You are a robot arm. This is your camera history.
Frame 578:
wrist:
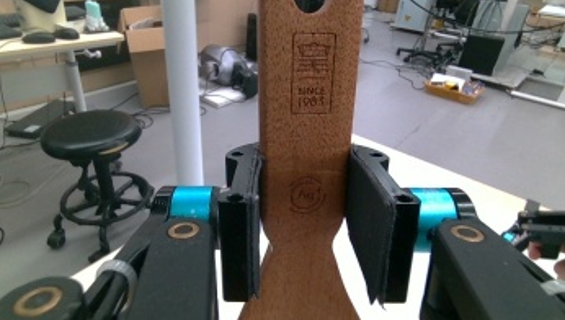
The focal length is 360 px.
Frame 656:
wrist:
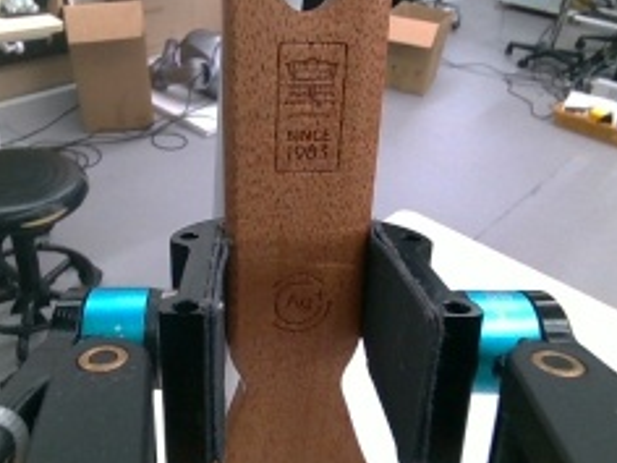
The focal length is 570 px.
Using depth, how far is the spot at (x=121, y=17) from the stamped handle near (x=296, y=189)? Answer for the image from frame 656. roughly 2.10 metres
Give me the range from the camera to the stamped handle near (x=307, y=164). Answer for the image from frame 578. That's 0.09 metres.
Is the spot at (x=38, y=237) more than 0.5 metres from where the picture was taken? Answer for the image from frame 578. yes
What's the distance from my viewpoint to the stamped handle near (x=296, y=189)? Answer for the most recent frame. 0.09 metres or so.
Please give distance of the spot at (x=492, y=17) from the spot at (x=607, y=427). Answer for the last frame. I'd say 5.17 metres.
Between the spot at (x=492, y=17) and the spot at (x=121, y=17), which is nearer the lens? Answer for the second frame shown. The spot at (x=121, y=17).
